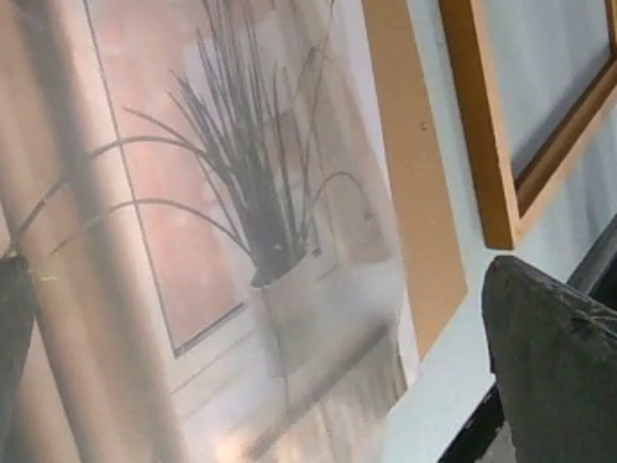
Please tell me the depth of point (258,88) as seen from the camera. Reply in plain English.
From where the picture was taken, point (258,88) is about 32.3cm away.
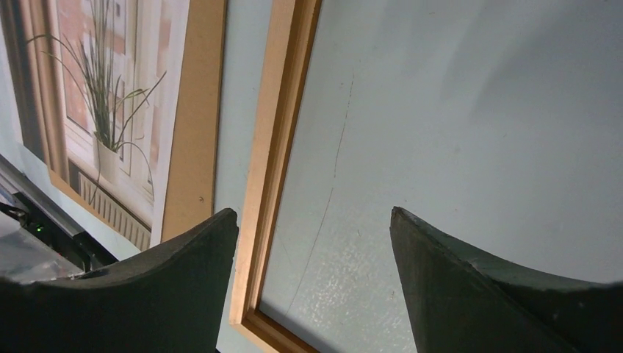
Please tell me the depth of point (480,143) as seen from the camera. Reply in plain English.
From where the picture was taken, point (480,143) is about 16.3cm away.
